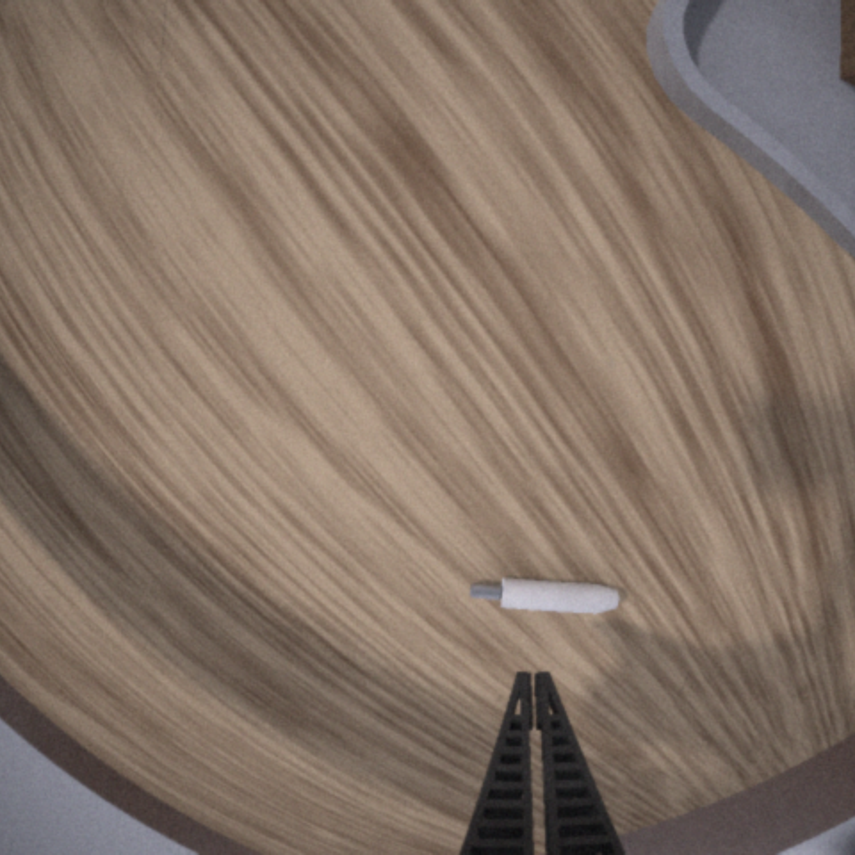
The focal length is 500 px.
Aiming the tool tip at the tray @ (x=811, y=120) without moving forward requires 7.7 cm right and 15.2 cm up.
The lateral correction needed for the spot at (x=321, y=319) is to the left.
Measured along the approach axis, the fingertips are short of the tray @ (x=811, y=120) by 4.4 cm.
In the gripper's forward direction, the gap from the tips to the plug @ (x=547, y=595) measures 3.5 cm.
